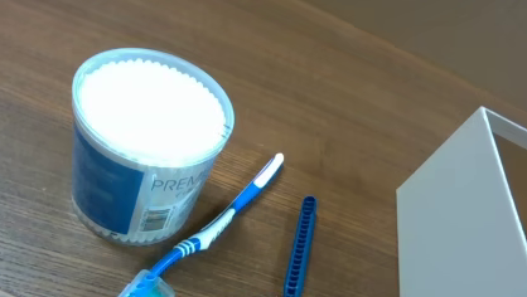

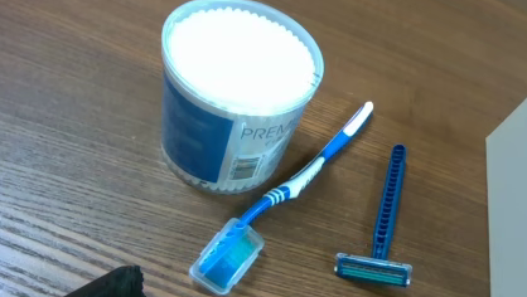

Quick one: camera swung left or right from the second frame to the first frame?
right
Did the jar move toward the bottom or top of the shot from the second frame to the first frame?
bottom
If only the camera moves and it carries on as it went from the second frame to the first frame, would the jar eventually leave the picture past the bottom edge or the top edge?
the bottom edge
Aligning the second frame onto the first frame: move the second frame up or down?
down
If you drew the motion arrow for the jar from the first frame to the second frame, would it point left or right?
right
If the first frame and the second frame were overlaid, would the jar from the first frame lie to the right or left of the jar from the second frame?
left
